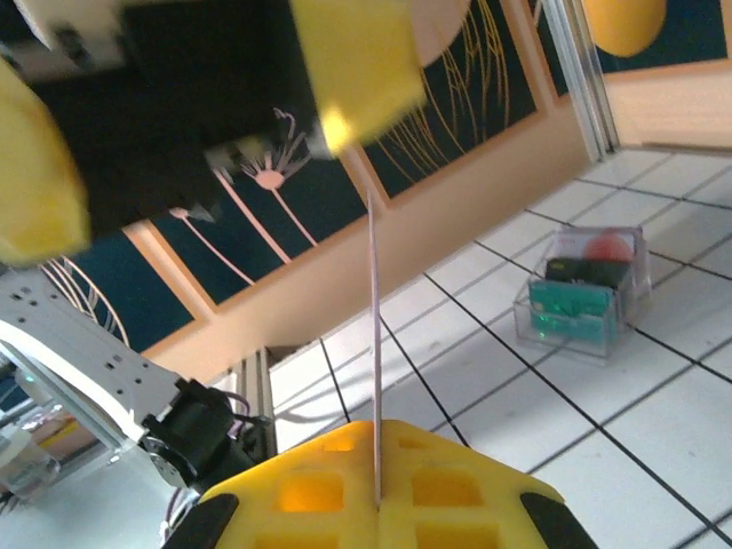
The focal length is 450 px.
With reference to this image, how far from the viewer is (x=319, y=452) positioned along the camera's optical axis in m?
0.08

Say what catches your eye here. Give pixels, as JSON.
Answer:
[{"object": "clear box", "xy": [583, 286]}]

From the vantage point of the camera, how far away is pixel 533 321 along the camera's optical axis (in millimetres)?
491

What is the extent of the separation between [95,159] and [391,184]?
2.132ft

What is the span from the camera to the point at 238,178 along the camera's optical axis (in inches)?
27.93

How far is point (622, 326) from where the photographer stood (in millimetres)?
429

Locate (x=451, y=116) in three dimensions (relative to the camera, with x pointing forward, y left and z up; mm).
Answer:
(760, -144, 275)

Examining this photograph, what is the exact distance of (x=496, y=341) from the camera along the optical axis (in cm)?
52.2

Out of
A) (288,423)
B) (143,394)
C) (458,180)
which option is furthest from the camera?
(458,180)

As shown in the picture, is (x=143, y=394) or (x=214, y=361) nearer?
(x=143, y=394)

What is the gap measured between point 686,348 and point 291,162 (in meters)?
0.57

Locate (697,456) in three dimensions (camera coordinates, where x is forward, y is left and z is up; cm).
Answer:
(31.9, -23.7, -12.7)

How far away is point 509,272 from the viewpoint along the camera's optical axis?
0.62 m

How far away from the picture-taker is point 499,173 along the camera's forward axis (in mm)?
809

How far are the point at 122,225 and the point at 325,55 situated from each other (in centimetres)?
9.0

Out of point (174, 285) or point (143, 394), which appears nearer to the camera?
point (143, 394)

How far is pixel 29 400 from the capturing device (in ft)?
3.80

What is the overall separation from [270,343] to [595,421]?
564mm
